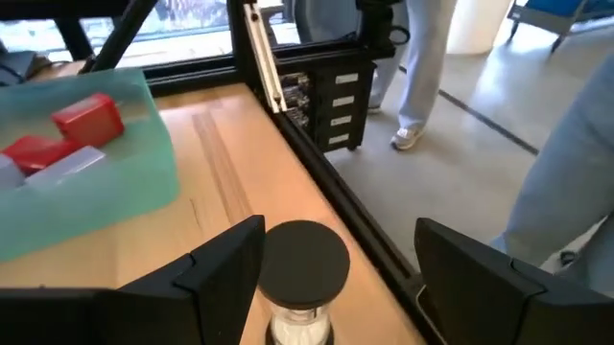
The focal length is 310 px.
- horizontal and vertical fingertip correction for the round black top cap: 12 mm to the left and 33 mm down
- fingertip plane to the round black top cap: 26 mm
